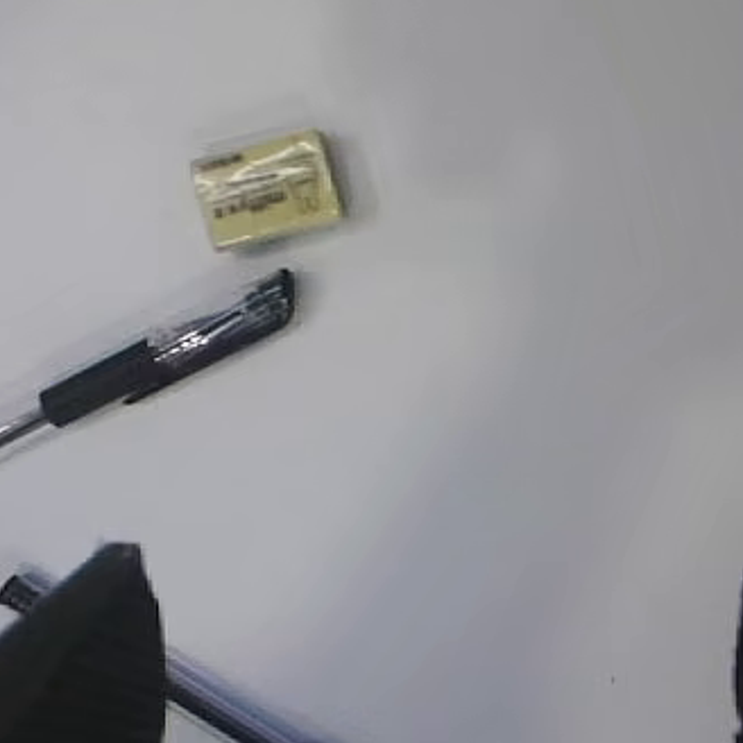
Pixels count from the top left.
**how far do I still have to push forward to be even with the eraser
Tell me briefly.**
Roughly 0.155 m.

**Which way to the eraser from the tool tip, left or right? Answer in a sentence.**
I'd say left.

